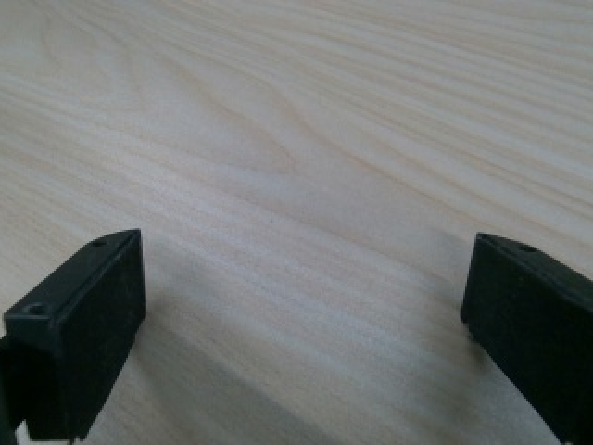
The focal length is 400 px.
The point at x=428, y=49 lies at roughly 15.6 centimeters from the camera.
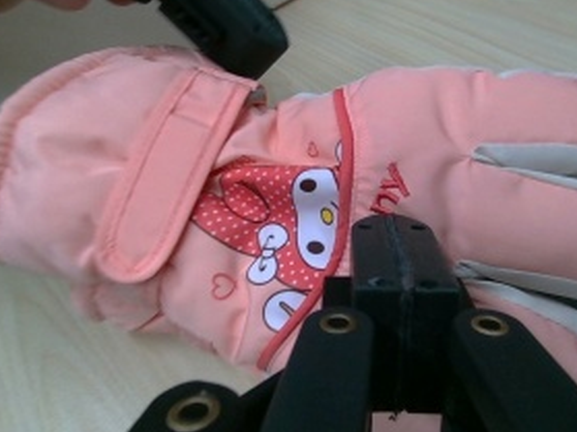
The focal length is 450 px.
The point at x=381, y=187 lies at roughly 10.2 centimeters from the camera.
